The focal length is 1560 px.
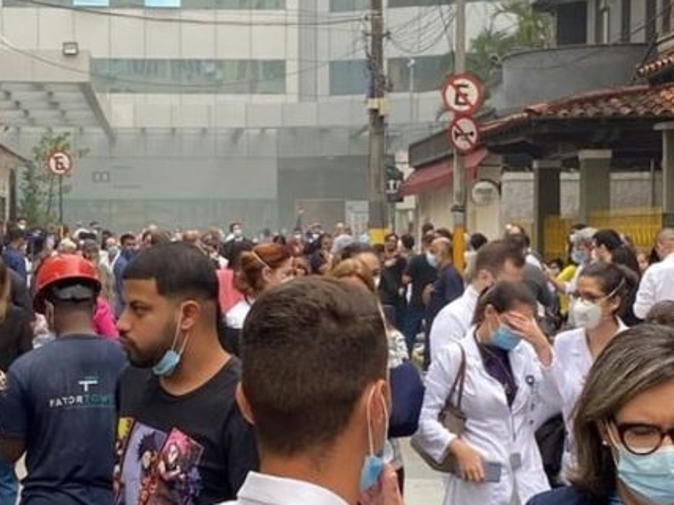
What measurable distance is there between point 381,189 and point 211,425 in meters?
25.2

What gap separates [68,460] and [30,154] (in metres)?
53.9

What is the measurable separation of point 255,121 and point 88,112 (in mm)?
11900

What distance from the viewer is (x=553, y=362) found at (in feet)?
24.2

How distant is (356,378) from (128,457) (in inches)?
77.8

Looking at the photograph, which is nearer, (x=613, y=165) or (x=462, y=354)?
(x=462, y=354)

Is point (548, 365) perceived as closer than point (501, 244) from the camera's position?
Yes

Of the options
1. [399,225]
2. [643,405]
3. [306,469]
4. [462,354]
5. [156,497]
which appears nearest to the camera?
[306,469]

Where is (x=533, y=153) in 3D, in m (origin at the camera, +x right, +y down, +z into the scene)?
(3.45, -1.75, 27.80)

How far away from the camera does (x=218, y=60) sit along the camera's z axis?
65.4 metres

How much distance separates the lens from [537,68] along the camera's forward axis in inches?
1106

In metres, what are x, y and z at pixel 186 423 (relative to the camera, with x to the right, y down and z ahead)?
(-0.42, 0.48, 4.41)

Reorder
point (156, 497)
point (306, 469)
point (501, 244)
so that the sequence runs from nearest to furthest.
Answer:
point (306, 469)
point (156, 497)
point (501, 244)

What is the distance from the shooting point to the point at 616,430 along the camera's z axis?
3.46 metres

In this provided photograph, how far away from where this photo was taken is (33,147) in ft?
185

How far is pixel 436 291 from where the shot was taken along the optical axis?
59.8ft

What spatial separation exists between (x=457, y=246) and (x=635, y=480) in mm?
17294

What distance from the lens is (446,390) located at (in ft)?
23.1

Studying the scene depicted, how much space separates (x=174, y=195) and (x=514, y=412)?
56935mm

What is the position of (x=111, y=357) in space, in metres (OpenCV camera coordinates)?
(-0.89, 0.41, 6.11)

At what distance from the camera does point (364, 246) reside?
11284 mm

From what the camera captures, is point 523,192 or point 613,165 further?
point 523,192

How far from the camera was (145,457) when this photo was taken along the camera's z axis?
4.42 meters
